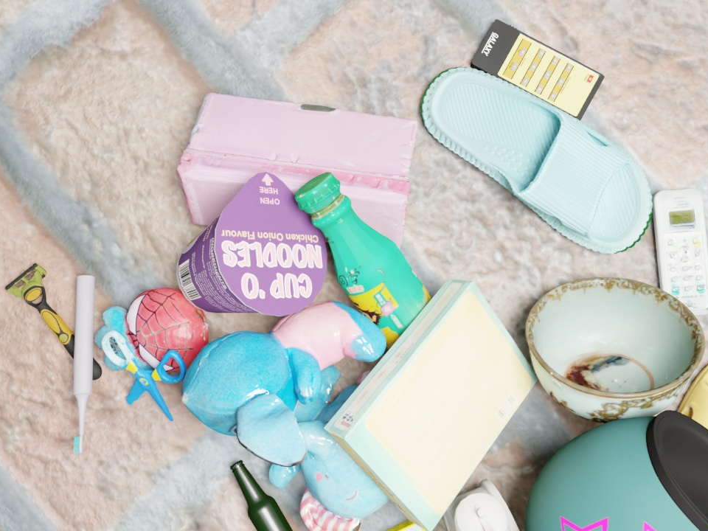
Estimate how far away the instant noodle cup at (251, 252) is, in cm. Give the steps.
Opposite edges: (293, 193), (194, 305)
Real span ≈ 14.8 cm
Span in the image = √((293 - 194)² + (305 - 193)²) = 149 px
Focal length ≈ 680 px
Depth = focal length × real span / span in the image = 680 × 14.8 / 149 = 67.5 cm
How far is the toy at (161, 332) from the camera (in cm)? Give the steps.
Opposite edges: (124, 332), (209, 332)
Real span ≈ 9.0 cm
Span in the image = 209 - 124 = 85 px
Depth = focal length × real span / span in the image = 680 × 9.0 / 85 = 72.0 cm
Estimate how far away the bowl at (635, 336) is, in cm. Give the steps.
Opposite edges: (528, 350), (704, 350)
Real span ≈ 17.3 cm
Span in the image = 704 - 528 = 176 px
Depth = focal length × real span / span in the image = 680 × 17.3 / 176 = 66.8 cm
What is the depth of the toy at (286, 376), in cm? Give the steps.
Opposite edges: (350, 307), (244, 447)
Real span ≈ 16.5 cm
Span in the image = √((350 - 244)² + (447 - 307)²) = 176 px
Depth = focal length × real span / span in the image = 680 × 16.5 / 176 = 63.8 cm
